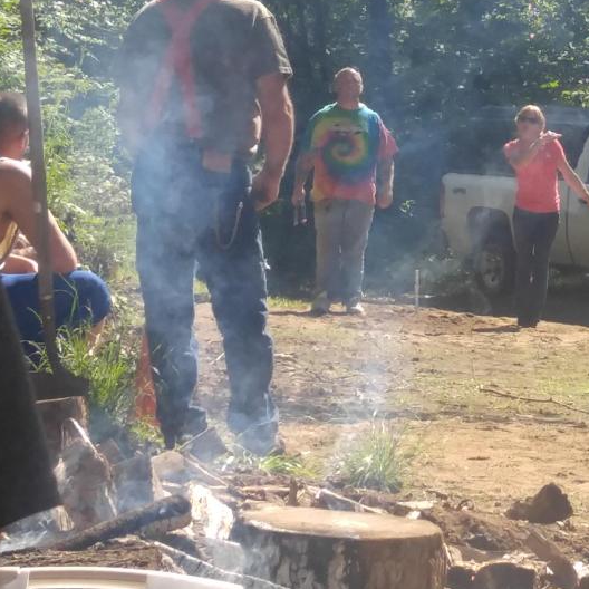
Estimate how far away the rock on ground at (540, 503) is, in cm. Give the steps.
Edge pixels: (506, 511), (574, 511)
Physical size ≈ 26.0 cm
Size in the image = 574 - 506 = 68 px
Focal length ≈ 1820 px
Distance = focal length · physical size / size in the image = 1820 · 26.0 / 68 = 695.9 cm
